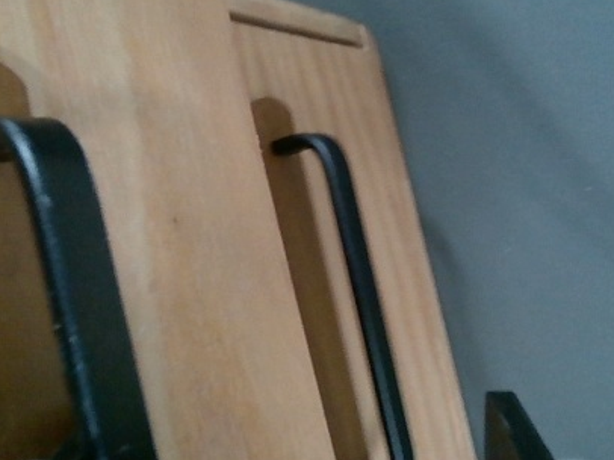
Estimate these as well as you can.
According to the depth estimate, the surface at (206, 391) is 18.3 centimeters from the camera.
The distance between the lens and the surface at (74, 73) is 17.5 centimeters.
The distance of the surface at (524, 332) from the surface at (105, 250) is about 28.4 centimeters.
